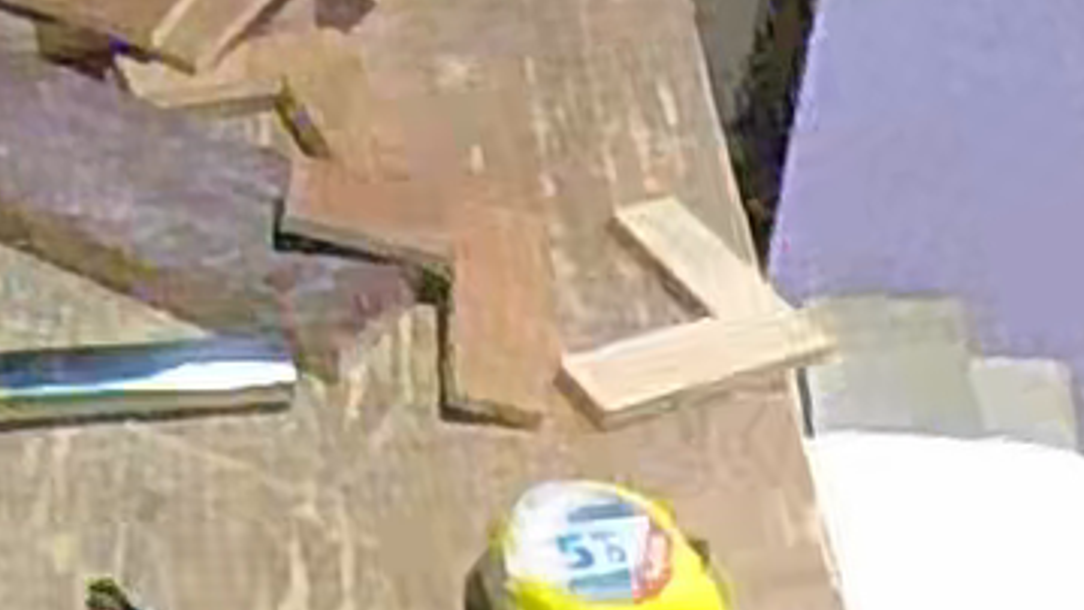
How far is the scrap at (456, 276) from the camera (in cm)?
77.6
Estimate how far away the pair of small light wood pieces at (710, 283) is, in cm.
78.8
